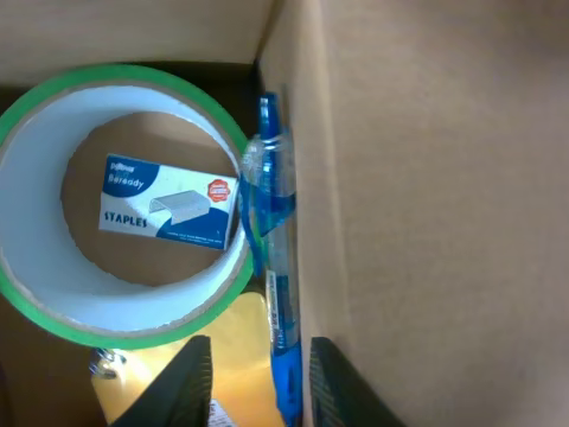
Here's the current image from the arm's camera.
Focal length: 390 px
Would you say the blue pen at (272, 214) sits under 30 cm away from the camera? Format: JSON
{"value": true}
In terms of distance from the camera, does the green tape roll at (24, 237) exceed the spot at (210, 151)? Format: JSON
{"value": false}
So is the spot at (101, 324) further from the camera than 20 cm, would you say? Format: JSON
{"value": false}
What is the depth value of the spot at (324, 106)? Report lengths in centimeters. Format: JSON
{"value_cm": 7.4}
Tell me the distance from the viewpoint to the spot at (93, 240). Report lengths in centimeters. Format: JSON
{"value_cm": 15.4}
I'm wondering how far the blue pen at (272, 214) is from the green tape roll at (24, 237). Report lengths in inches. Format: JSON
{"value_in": 3.3}
